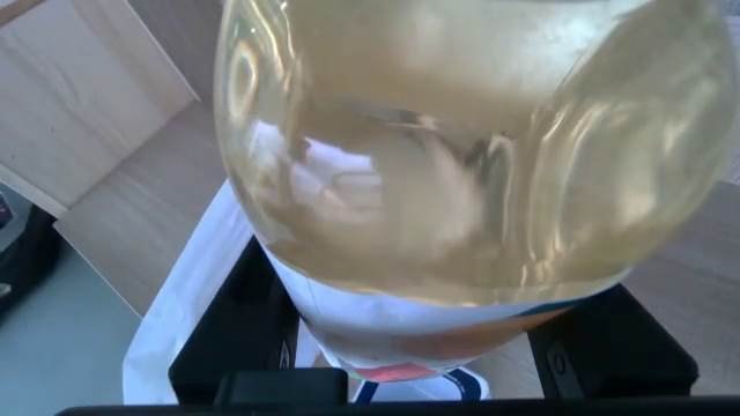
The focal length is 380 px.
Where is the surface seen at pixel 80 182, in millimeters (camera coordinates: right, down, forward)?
(-489, -41, 634)

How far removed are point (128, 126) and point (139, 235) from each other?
223 mm

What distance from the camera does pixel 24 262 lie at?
55.23 inches

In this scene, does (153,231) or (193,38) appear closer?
(153,231)

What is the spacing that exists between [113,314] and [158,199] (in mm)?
1064

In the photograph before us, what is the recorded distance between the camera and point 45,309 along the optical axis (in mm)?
1415

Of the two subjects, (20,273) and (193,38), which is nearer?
(193,38)

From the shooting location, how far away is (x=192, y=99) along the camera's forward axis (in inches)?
28.69

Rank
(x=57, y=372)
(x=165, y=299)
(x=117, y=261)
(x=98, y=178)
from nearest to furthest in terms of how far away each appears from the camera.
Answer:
(x=165, y=299) → (x=117, y=261) → (x=98, y=178) → (x=57, y=372)

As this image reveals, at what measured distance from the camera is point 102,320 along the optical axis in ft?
4.48

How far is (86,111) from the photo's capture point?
604 millimetres

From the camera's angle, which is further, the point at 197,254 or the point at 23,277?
the point at 23,277

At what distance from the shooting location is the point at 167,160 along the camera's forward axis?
0.66 m

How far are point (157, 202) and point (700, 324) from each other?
0.69 metres

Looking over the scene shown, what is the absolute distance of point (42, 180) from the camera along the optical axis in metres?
0.59

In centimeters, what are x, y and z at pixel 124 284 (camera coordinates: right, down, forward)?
(-33.1, 10.6, 50.8)

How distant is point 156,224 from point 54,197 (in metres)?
0.21

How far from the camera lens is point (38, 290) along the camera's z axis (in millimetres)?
1475

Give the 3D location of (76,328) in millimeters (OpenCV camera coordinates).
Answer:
(-1054, 441, 1350)

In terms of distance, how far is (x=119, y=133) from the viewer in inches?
25.66

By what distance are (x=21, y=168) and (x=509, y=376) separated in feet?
2.38

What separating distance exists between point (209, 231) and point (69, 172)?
16.03 inches

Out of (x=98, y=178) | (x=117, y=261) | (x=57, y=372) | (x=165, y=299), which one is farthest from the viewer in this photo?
(x=57, y=372)
